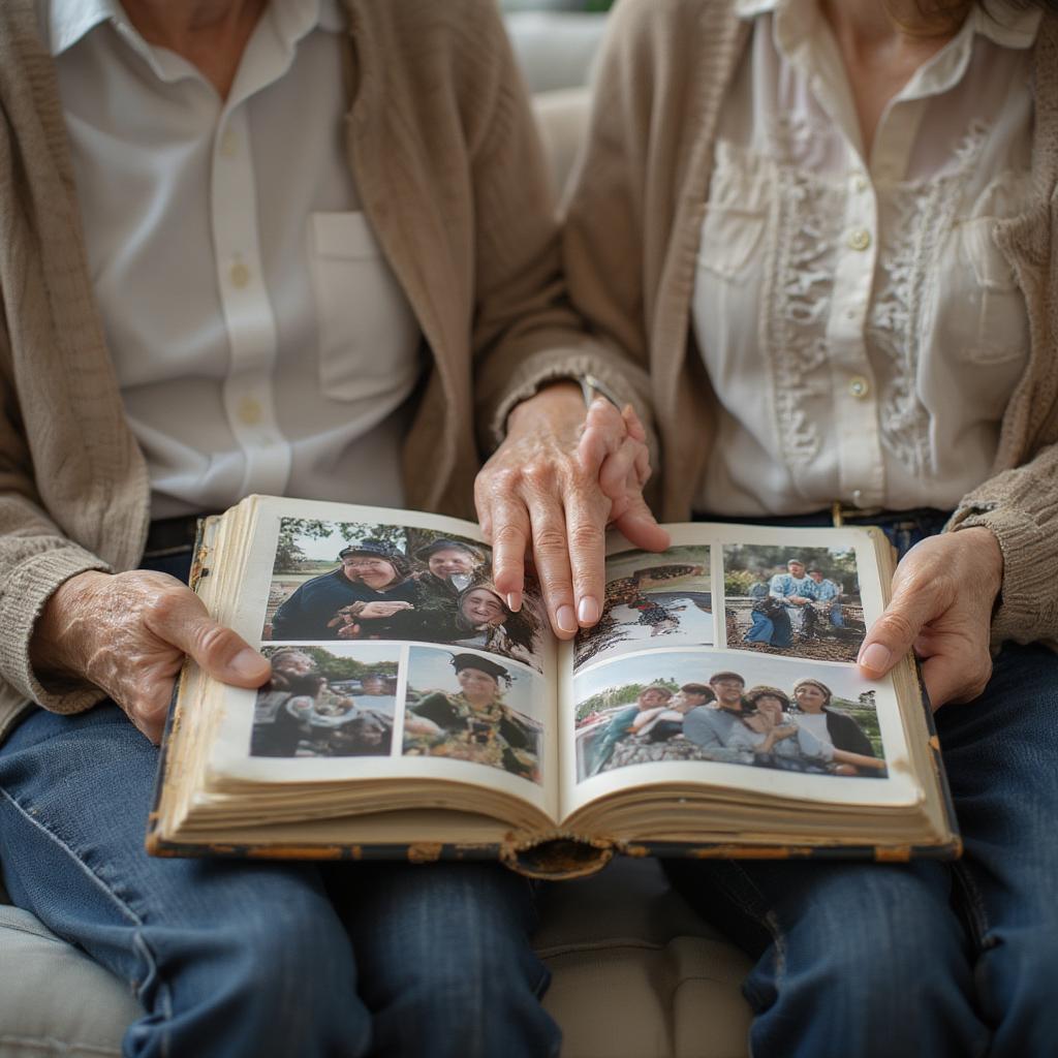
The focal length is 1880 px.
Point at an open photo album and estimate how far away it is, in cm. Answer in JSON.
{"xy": [547, 712], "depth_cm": 107.2}
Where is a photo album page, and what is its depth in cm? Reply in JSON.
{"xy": [389, 656], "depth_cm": 107.3}
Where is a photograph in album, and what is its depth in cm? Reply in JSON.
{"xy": [393, 590], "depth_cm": 112.0}
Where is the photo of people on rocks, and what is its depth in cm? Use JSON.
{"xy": [725, 714], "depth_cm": 105.3}
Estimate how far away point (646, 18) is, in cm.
134.1
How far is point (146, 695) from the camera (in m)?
1.090
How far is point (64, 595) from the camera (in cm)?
114.1
